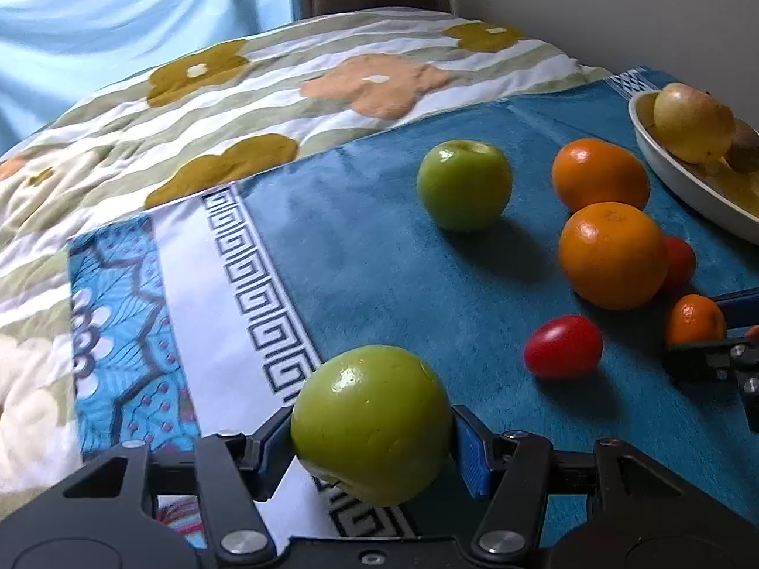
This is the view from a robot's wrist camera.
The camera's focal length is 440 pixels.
(1) What gripper opening do I need for the green apple at (373,414), in metres?
Solution: 0.048 metres
(2) Kindly provide the distance between the green apple at (373,414) and the red cherry tomato at (564,349). In metres, please.
Solution: 0.095 metres
(3) Which of the green apple at (373,414) and the red cherry tomato at (564,349) is the camera farther from?
Solution: the red cherry tomato
